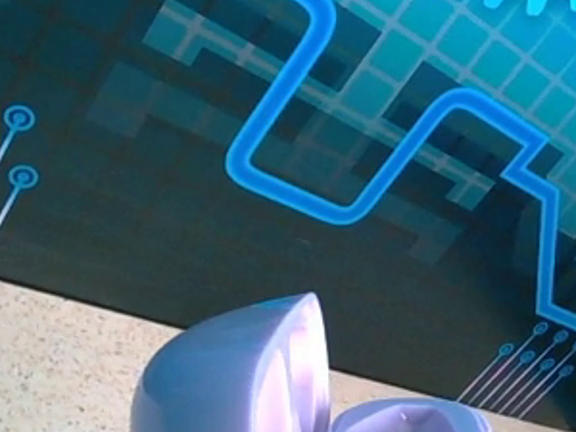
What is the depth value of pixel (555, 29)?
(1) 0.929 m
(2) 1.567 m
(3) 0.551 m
3

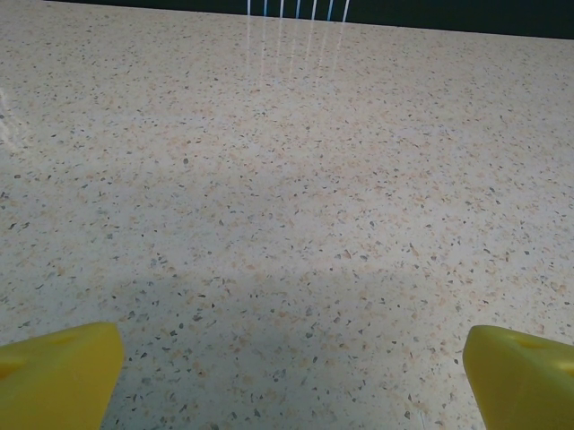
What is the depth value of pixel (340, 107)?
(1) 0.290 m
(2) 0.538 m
1

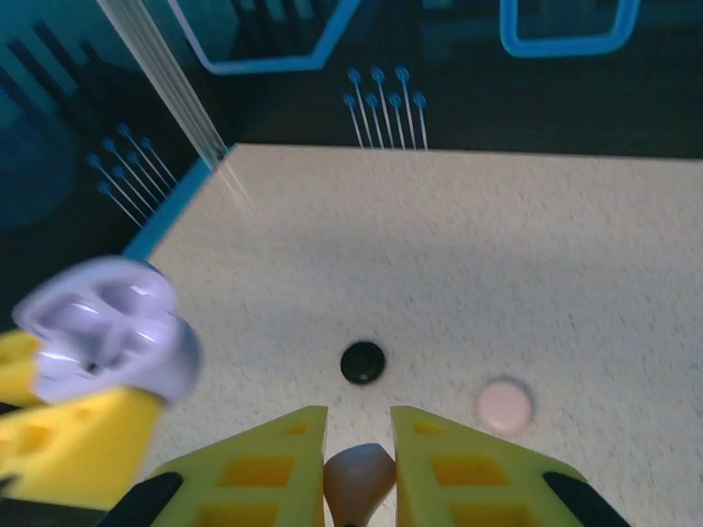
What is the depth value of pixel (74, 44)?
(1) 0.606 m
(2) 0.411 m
1

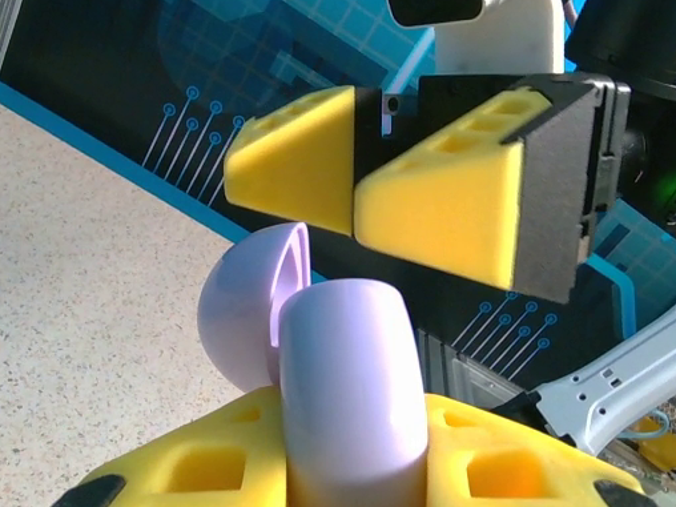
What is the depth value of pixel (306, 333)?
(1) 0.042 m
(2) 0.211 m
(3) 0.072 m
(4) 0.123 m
3

